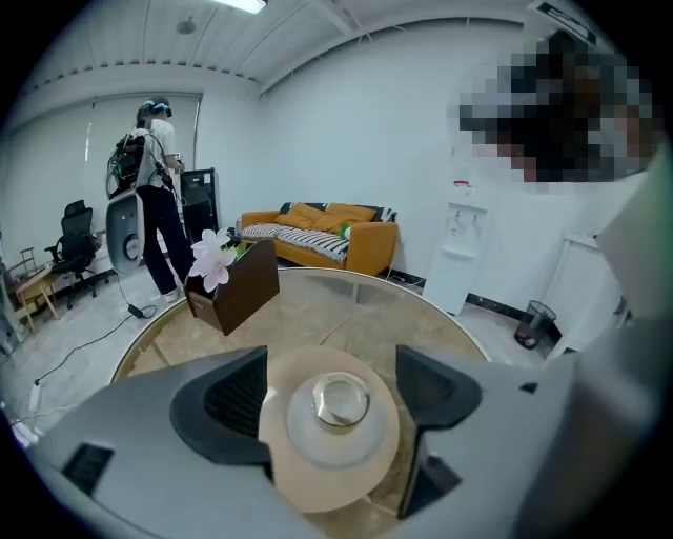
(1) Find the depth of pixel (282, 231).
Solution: Roughly 60.4in.
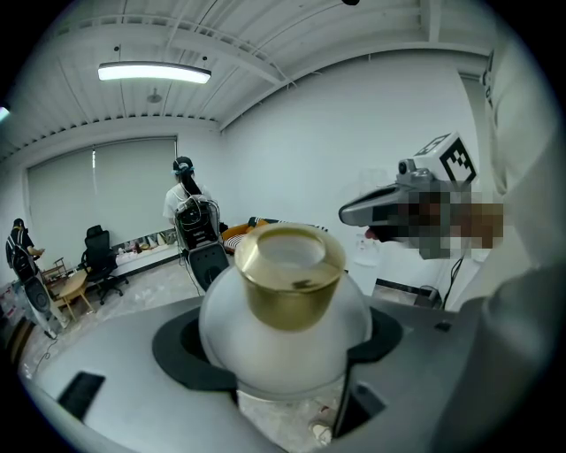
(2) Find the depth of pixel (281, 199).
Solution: Roughly 85.7in.
